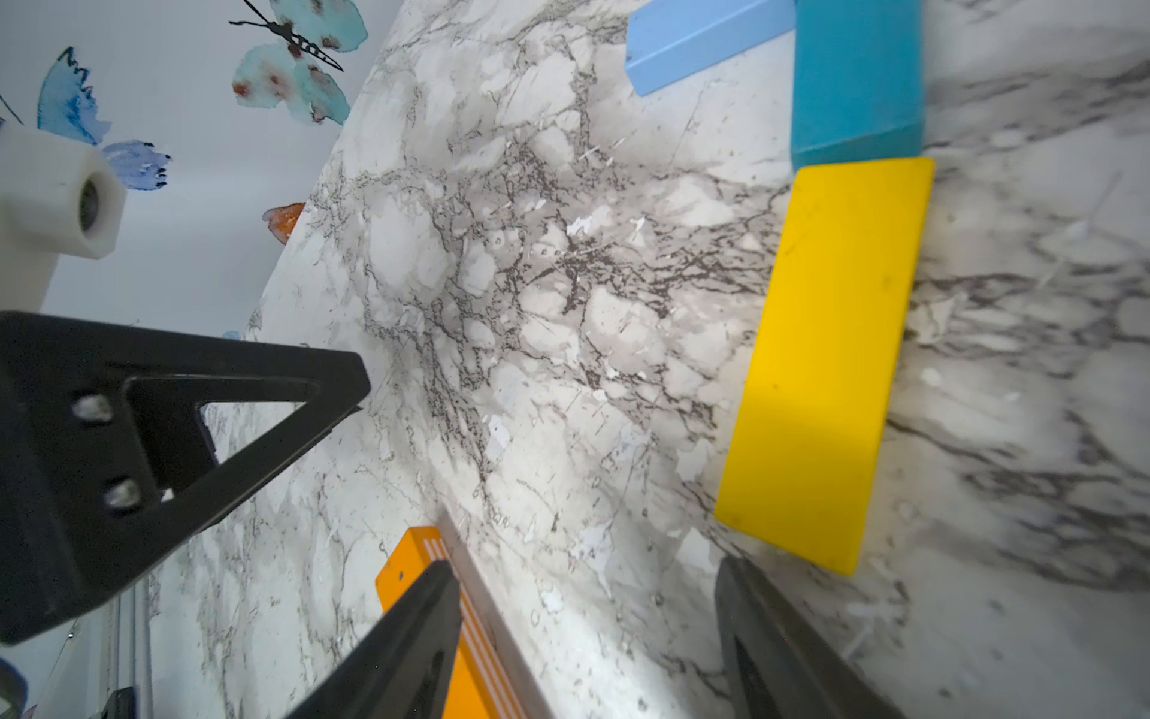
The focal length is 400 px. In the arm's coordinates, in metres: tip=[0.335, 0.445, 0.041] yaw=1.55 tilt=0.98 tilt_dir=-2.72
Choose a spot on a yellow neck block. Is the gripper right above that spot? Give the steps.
Yellow neck block: pixel (827, 361)
Where the gripper would land: (635, 575)
Offset right in the image: about 0.059 m
Offset up in the image: about 0.046 m
Image right, in the arm's axes = (cos(yaw), sin(yaw)) = (cos(1.55), sin(1.55)) = (0.021, 1.000)
Image up, in the arm's axes = (-sin(yaw), cos(yaw)) = (-1.000, 0.021)
Move = offset right * image right + offset up * image up = 0.059 * (0.021, 1.000) + 0.046 * (-1.000, 0.021) = (-0.045, 0.060) m
New position = tip + move = (0.335, 0.445) + (-0.045, 0.060) = (0.290, 0.505) m
Length of the move = sqrt((-0.045)^2 + 0.060^2) = 0.075 m
Lined up (within 0.02 m)? 0.075 >= 0.02, so no
